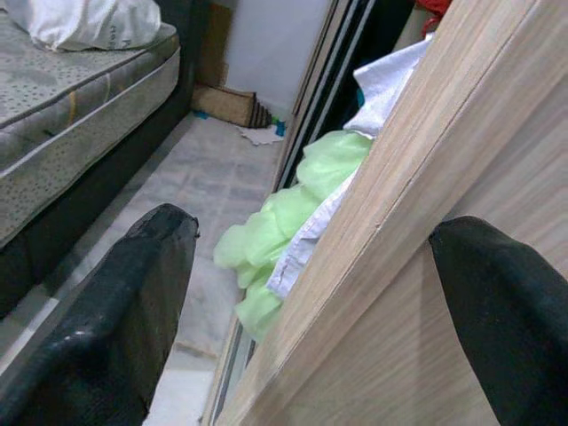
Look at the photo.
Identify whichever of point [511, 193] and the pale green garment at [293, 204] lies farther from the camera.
It's the pale green garment at [293, 204].
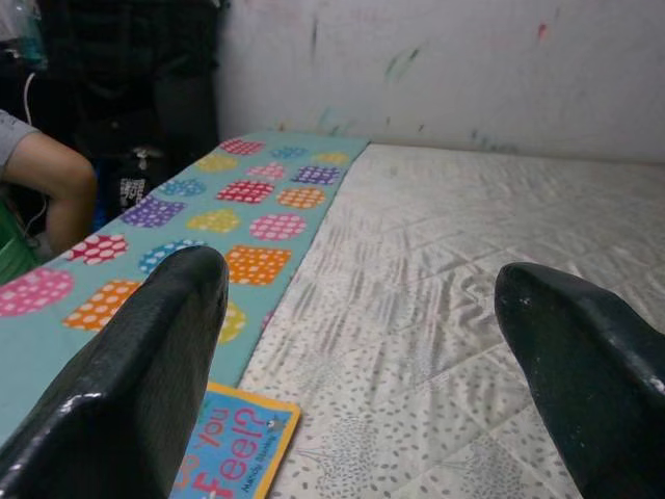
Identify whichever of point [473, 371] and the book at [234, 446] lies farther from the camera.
It's point [473, 371].
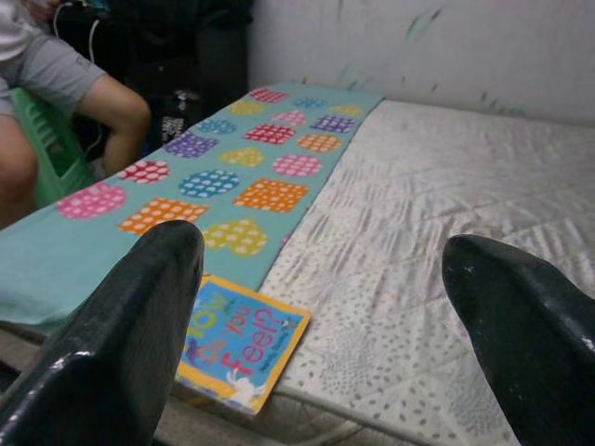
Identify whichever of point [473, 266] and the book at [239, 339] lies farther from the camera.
It's the book at [239, 339].
